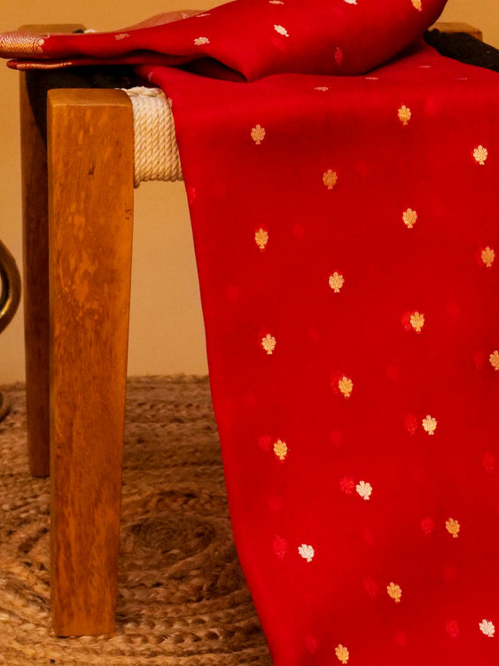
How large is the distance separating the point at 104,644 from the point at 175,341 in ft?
2.99

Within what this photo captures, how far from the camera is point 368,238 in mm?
1510

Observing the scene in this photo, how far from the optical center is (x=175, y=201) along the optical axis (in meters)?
2.98

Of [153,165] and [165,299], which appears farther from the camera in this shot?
[165,299]

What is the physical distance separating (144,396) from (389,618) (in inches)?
33.3

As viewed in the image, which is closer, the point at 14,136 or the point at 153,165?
the point at 153,165

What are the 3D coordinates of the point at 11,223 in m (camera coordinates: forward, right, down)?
(2.84, -0.41, -0.19)

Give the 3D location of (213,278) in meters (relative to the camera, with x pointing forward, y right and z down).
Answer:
(1.46, -0.03, -0.05)

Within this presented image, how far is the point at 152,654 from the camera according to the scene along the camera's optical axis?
1588mm

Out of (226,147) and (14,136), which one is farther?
(14,136)

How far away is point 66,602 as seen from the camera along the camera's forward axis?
1604 mm

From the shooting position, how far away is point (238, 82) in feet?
5.03

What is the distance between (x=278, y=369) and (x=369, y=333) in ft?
0.30

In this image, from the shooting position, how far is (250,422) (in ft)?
4.81

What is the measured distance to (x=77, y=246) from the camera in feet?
4.91

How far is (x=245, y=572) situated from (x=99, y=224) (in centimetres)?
34

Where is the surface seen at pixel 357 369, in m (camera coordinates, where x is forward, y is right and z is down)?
(1.50, 0.10, 0.03)

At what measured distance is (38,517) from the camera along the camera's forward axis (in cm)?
190

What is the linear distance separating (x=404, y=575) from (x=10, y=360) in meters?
1.11

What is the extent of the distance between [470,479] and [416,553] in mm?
90

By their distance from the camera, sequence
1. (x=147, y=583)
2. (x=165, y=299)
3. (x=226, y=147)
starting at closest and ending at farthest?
(x=226, y=147) → (x=147, y=583) → (x=165, y=299)

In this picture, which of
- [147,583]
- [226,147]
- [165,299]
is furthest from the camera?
[165,299]

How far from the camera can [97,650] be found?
1593 mm
